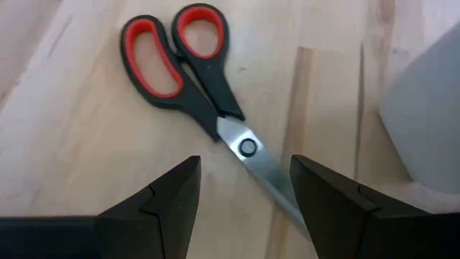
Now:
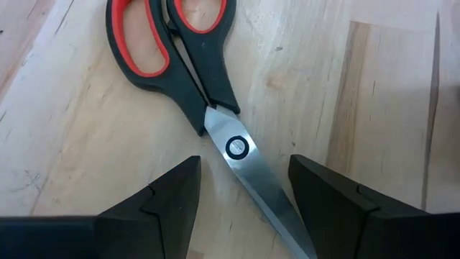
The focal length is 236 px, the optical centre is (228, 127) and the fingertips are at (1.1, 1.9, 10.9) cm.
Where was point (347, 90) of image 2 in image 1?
[297, 102]
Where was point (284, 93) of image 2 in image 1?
[248, 104]
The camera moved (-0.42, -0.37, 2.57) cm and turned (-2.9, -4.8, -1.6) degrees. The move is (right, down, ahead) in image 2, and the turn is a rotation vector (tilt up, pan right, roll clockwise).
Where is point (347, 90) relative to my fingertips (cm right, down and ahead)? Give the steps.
In image 1: (297, 102)
Lens distortion: small
With the camera's turn undone = (297, 102) rotated by (2.9, 4.8, 1.6) degrees = (320, 91)
Disparity in x = 320 - 347 = -27 px
Pixels from centre = 320 - 228 = 92 px
Depth = (focal length * move right - pixels from centre * move ahead) / disparity = (236 * (-0.42) - 92 * 2.57) / (-27) = (-99.12 - 236.44) / (-27) = -335.56 / (-27) = 12.4 cm
Right of the camera = (x - centre x) * depth / focal length = (347 - 228) * 12.4 / 236 = 6.3 cm
Down from the camera = (y - centre y) * depth / focal length = (90 - 127) * 12.4 / 236 = -1.9 cm
From the fingertips = (right, down, depth) - fingertips = (6.3, -1.9, 12.4) - (1.1, 1.9, 10.9) = (5.2, -3.8, 1.5) cm
Would the fingertips close on that exact spot? no
